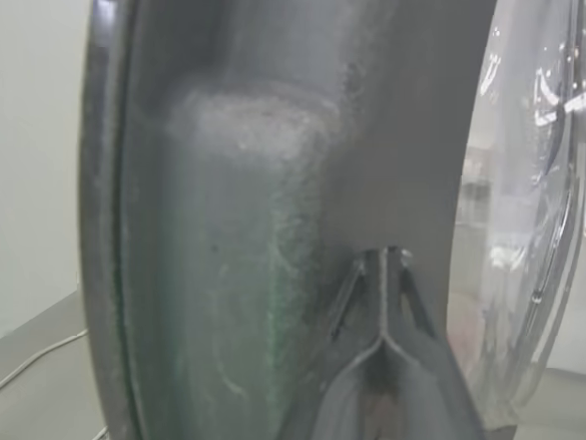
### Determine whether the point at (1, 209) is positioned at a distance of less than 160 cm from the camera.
Yes

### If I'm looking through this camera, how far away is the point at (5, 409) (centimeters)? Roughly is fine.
89

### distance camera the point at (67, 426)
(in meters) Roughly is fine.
0.82

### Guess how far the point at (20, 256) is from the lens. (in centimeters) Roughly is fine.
96

